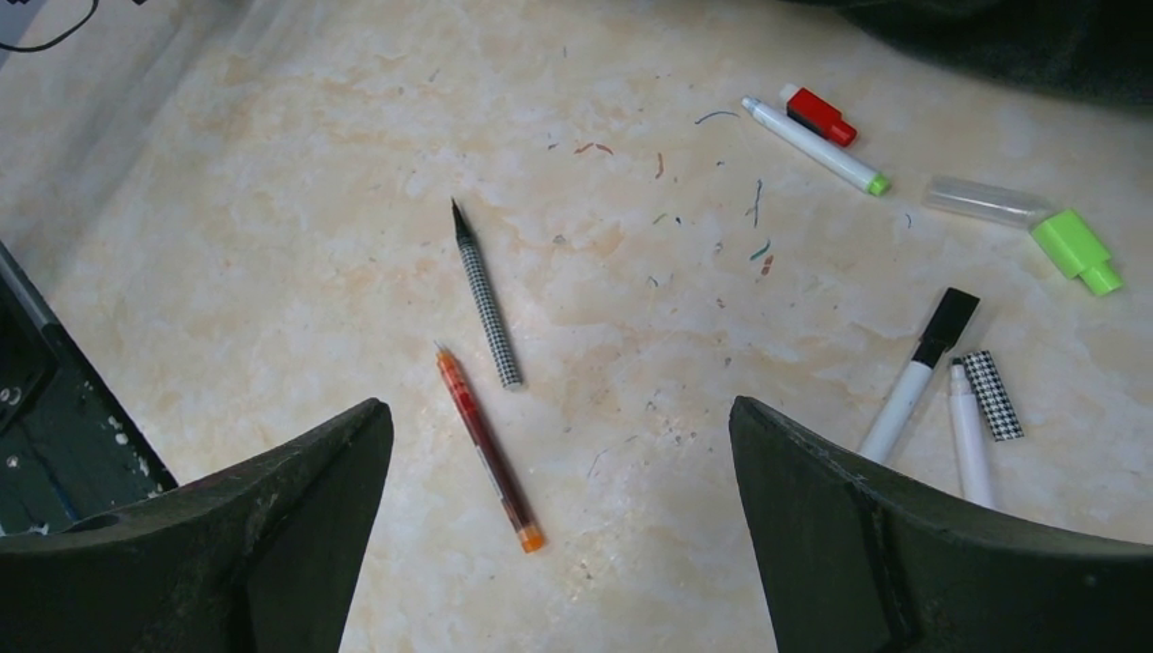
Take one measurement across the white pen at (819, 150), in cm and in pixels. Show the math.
Physical size: about 8.2 cm
Edges: (742, 103), (886, 191)
Size in pixels = sqrt((886 - 742)^2 + (191 - 103)^2) = 169 px
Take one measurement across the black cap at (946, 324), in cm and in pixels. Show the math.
Physical size: about 3.2 cm
Edges: (926, 363), (964, 293)
Size in pixels = sqrt((964 - 926)^2 + (363 - 293)^2) = 80 px
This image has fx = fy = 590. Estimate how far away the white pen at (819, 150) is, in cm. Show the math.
Distance = focal length * physical size / size in pixels = 590 * 8.2 / 169 = 28.6 cm
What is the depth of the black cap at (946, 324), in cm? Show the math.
Distance = focal length * physical size / size in pixels = 590 * 3.2 / 80 = 23.6 cm
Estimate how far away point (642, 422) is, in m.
0.280
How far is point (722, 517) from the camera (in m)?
0.258
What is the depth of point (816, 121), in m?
0.273
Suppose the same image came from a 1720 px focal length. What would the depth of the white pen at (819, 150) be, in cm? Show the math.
Distance = focal length * physical size / size in pixels = 1720 * 8.2 / 169 = 83.5 cm
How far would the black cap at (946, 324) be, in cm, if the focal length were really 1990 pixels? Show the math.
Distance = focal length * physical size / size in pixels = 1990 * 3.2 / 80 = 79.6 cm
